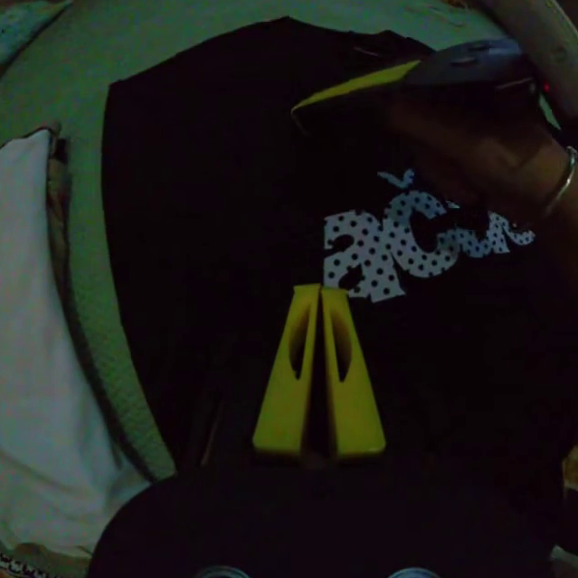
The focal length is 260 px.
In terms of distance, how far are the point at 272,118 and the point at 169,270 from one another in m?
0.255

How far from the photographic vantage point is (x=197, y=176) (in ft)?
0.990

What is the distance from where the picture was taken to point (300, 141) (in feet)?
1.082

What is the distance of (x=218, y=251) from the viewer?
0.295 metres

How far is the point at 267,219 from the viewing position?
310 mm

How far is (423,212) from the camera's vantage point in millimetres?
333

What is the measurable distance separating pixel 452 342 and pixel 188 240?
38.6cm

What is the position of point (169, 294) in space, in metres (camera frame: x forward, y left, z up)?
(0.280, 0.139, -0.005)

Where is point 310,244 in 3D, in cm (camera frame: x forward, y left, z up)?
(31.2, -2.6, 5.5)

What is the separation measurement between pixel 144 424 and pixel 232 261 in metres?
0.230

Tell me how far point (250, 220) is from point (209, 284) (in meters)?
0.091

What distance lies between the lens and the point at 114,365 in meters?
0.267

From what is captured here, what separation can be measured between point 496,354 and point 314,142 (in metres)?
0.446

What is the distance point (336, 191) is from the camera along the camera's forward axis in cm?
32.7

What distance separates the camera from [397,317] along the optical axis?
311 millimetres

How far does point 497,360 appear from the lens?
0.323 metres

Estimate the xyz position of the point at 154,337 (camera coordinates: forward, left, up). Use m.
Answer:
(0.272, 0.158, -0.054)

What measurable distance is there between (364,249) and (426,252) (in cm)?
9.6
